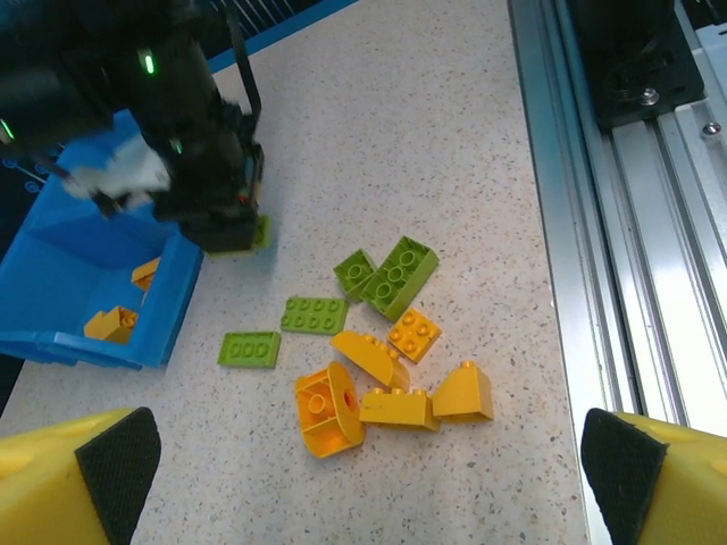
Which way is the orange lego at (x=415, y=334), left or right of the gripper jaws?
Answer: right
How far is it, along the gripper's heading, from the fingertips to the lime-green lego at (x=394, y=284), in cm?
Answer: 24.5
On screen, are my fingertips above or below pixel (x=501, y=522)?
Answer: Above
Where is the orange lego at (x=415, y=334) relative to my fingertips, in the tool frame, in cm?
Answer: right 3.4, down 12.2, forward 21.1
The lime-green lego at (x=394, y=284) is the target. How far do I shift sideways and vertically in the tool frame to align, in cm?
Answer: right 1.9, down 9.8
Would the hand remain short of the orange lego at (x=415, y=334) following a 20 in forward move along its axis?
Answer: No
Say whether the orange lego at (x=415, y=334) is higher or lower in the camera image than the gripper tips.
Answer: Higher
